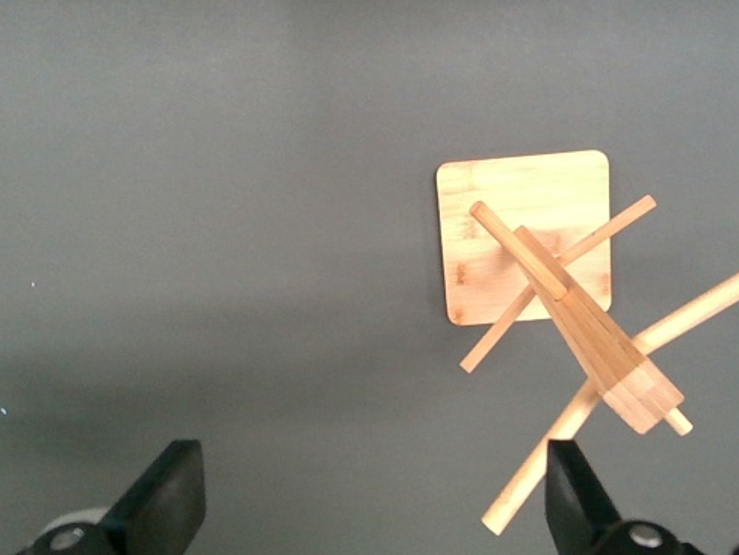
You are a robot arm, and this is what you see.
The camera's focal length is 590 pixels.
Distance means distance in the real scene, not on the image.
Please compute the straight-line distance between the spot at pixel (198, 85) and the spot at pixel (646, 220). 449 millimetres
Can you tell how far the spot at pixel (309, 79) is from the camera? 546 millimetres
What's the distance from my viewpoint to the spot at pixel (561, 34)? 516 millimetres
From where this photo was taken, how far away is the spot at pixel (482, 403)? 611 millimetres
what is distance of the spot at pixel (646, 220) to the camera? 550 millimetres
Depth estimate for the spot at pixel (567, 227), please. 548 millimetres
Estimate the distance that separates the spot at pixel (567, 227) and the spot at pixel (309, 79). 282 millimetres
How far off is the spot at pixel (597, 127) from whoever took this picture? 533 millimetres
